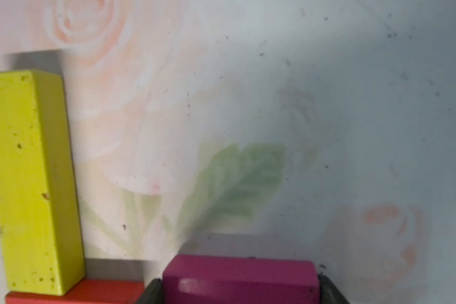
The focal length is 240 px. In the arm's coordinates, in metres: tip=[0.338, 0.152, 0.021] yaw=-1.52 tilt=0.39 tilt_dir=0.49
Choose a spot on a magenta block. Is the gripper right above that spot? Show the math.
Magenta block: at (241, 301)
Spot straight below the gripper: (232, 283)
Error right in the picture ~ 0.005 m
Error up in the picture ~ -0.001 m
Picture right, in the arm's axes = (cos(yaw), sin(yaw)) = (cos(-1.52), sin(-1.52)) = (0.051, -0.999)
Picture up, in the arm's axes = (-sin(yaw), cos(yaw)) = (0.999, 0.051)
Move = error right * picture right + error up * picture up = 0.005 * (0.051, -0.999) + (-0.001) * (0.999, 0.051) = (-0.001, -0.005) m
Target = tip + move = (0.338, 0.152) + (-0.001, -0.005) = (0.337, 0.147) m
Length of the move = sqrt((-0.001)**2 + (-0.005)**2) = 0.005 m
Lined up (within 0.02 m)? 0.005 < 0.02, so yes
